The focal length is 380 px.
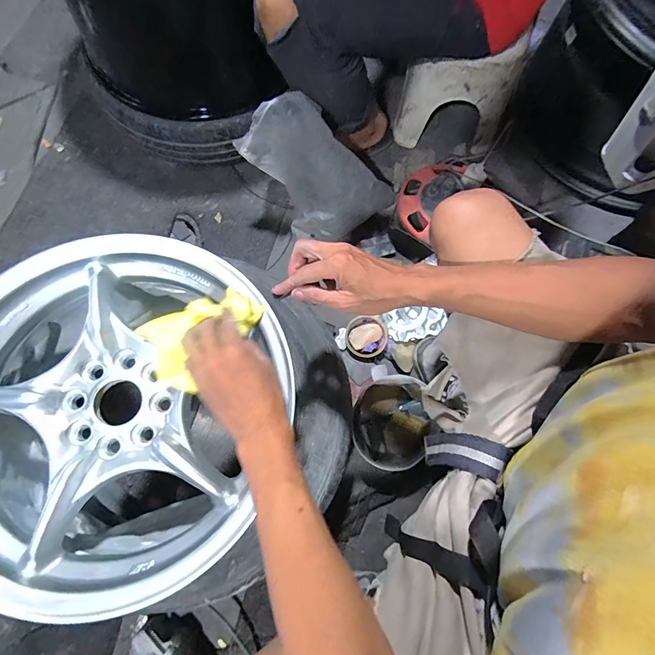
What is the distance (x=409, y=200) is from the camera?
80.2cm

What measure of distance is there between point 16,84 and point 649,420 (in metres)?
1.334

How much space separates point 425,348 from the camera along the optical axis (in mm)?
757

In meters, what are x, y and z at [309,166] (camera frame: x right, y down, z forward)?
(-0.034, -0.301, 0.714)

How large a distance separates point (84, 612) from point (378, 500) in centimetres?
46.9

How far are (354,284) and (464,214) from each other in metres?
0.156

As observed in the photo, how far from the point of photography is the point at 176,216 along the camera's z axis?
2.837ft

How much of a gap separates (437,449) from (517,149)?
763 mm

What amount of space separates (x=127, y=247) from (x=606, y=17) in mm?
867

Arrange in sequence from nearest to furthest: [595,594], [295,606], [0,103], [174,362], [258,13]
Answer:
[595,594] → [295,606] → [174,362] → [258,13] → [0,103]

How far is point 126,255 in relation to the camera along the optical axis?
0.487 m

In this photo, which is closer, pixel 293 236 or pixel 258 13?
pixel 258 13

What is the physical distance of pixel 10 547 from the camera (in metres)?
0.399

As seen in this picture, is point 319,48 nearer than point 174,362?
No

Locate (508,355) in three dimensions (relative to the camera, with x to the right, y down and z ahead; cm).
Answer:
(21.7, 3.3, 46.0)

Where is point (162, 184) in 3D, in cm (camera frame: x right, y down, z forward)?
(-38.8, -33.4, 89.7)

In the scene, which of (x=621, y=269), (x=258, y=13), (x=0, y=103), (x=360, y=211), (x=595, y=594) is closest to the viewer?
(x=595, y=594)

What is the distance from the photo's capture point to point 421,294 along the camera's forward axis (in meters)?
0.418

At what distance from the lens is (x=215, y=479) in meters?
0.425

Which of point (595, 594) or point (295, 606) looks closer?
point (595, 594)

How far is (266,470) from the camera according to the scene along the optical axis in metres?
0.344

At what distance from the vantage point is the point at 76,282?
495 millimetres

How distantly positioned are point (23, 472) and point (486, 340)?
0.647 m
